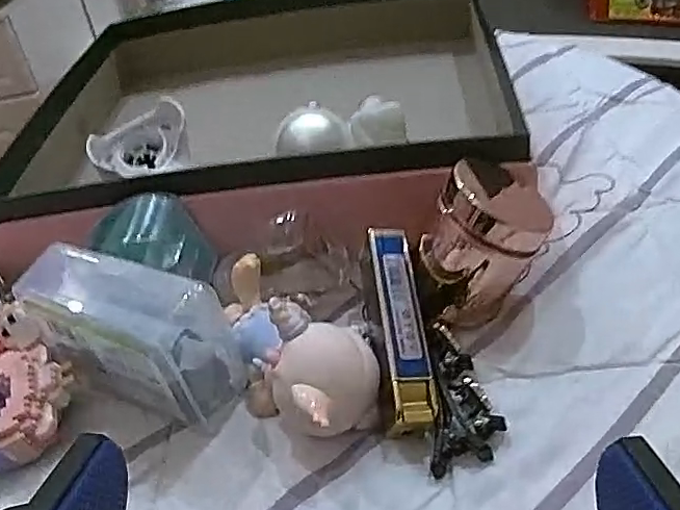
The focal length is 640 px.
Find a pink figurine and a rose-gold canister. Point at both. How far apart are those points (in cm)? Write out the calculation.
Pink figurine: at (14, 401), depth ≈ 23.1 cm
Rose-gold canister: at (487, 236), depth ≈ 23.1 cm
Offset in the image plane ≈ 19.8 cm
Depth offset = 23.1 - 23.1 = 0.0 cm
Straight-line distance = √(offset in the image plane² + depth offset²) = √(19.8² + 0.0²) = 19.8 cm
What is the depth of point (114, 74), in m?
0.46
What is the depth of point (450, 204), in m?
0.24
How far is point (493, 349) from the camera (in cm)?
24.7
